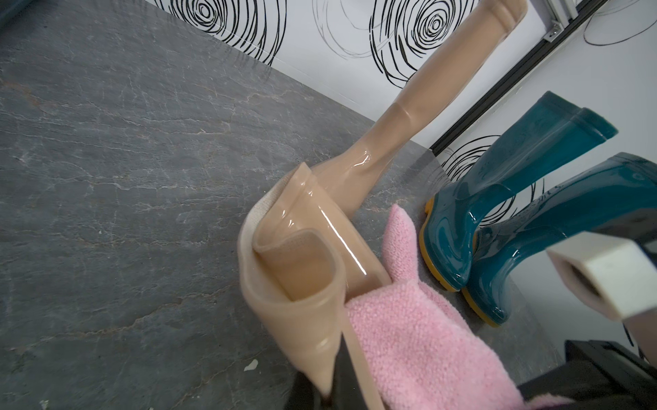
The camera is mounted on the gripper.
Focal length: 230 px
**Question:** How far are point column 515, row 158 and point column 494, row 384 from each other? Answer in centimeters.
**Answer:** 36.2

**Question:** What's the camera's distance to point column 86, row 248? Answer in centimeters.
**Answer:** 16.9

**Question:** how far between point column 387, row 130 and point column 342, row 54
Answer in centimeters.
**Answer:** 36.3

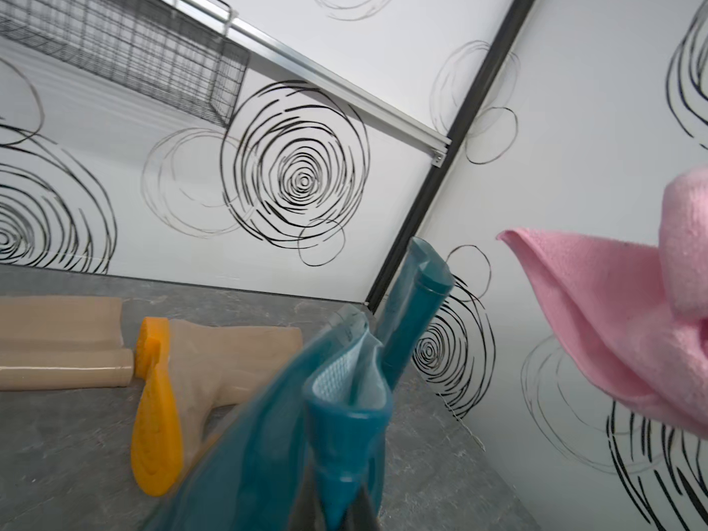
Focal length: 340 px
**Question:** How far are point column 461, row 373 and point column 588, row 319 from each other? Answer in centimeters.
**Answer:** 52.4

**Question:** What's the camera's distance to point column 7, row 125? Answer in centimeters.
**Answer:** 44.7

**Question:** how far between point column 368, row 440 and point column 599, row 360
Answer in centimeters.
**Answer:** 23.6

